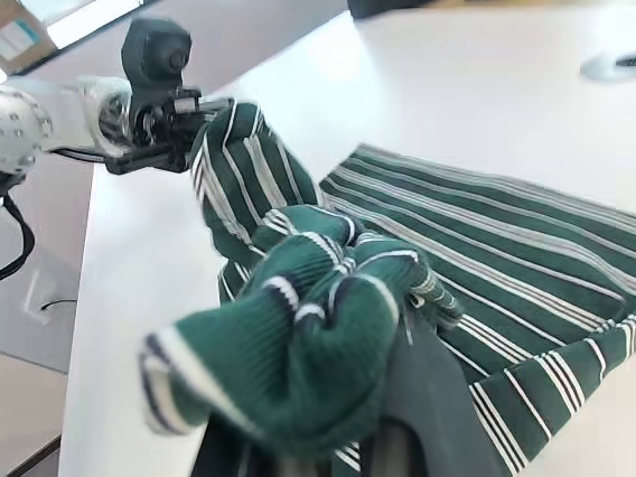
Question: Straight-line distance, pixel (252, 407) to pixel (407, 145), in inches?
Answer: Roughly 14.0 inches in a straight line.

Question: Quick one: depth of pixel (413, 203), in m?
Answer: I'd say 0.297 metres.

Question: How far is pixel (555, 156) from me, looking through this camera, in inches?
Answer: It's about 10.6 inches away.

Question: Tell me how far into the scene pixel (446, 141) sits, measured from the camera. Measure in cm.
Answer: It's roughly 34.3 centimetres from the lens.

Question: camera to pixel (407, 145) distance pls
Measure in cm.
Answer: It's roughly 36.9 centimetres from the lens.

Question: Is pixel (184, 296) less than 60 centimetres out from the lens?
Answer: Yep.

